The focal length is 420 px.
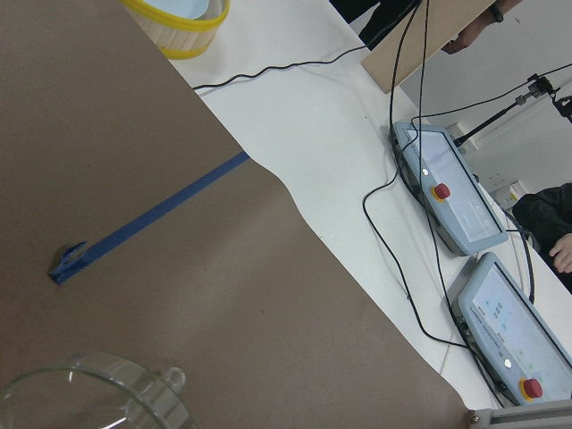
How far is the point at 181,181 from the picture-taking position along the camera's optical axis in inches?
14.21

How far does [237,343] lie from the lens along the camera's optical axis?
0.322 m

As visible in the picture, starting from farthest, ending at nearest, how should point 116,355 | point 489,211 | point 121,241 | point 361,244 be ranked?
point 489,211, point 361,244, point 121,241, point 116,355

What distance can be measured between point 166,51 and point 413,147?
0.480m

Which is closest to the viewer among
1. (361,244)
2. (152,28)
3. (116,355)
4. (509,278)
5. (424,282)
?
(116,355)

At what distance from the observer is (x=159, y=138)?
0.368m

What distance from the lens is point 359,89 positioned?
860 mm

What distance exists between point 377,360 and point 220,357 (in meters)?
0.166

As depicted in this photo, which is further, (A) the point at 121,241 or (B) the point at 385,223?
(B) the point at 385,223

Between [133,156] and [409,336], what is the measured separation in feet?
1.497

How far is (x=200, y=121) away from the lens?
1.330 ft

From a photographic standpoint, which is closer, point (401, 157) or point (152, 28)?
point (152, 28)

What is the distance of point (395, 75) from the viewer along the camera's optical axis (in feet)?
2.860

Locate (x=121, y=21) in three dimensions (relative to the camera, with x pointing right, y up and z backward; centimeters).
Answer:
(-16.1, 19.2, -40.5)

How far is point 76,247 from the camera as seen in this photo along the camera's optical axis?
0.281 metres

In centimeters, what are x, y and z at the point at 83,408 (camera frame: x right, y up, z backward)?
(-11.9, -11.3, -24.4)

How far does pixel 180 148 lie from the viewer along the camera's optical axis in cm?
37.7

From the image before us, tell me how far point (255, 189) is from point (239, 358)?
162 mm

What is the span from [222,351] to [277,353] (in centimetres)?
4.9

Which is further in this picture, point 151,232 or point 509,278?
point 509,278

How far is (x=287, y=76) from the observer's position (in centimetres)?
72.3

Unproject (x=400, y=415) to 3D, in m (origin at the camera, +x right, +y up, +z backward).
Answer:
(0.105, -0.183, -0.383)

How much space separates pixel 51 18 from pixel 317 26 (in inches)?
24.82
